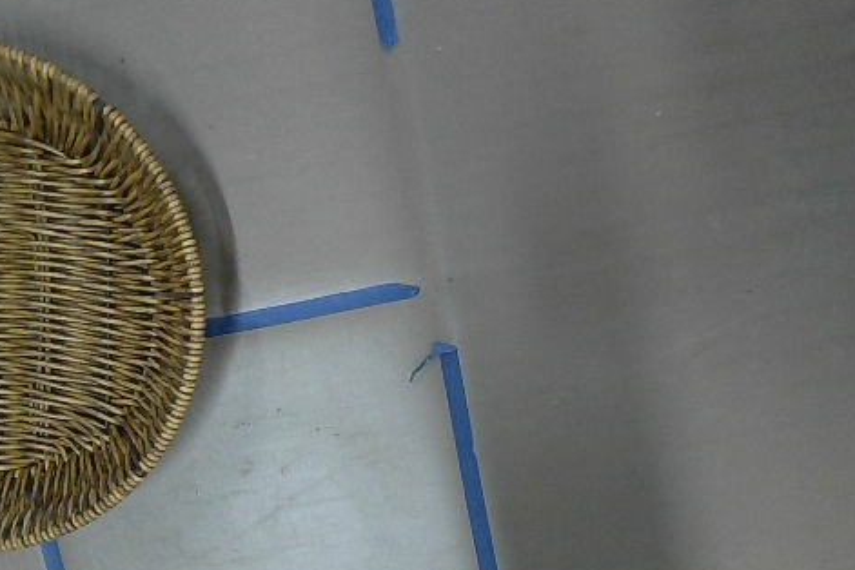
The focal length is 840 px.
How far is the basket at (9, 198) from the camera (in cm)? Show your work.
Actual size ≈ 23.9 cm
Opposite edges: (25, 55), (25, 545)
Size in the image = 545 - 55 = 490 px
Depth = focal length · actual size / size in the image = 840 · 23.9 / 490 = 41.0 cm
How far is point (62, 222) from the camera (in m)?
0.436
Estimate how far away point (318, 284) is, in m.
0.444
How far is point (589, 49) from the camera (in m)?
0.426
